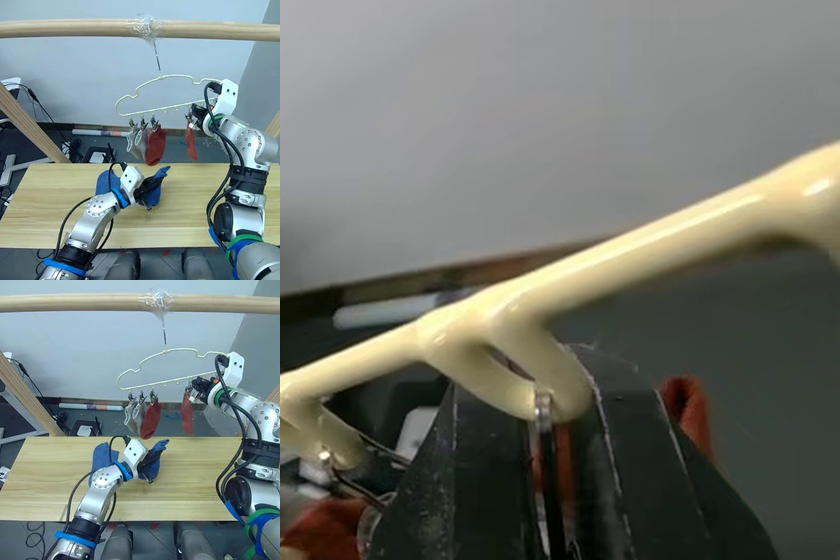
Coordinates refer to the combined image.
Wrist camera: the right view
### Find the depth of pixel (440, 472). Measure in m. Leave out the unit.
0.067

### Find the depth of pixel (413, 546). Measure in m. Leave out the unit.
0.061

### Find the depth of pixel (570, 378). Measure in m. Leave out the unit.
0.076

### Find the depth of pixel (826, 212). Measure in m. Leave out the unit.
0.066

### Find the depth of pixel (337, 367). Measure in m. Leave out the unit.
0.079

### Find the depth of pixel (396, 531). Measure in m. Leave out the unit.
0.063

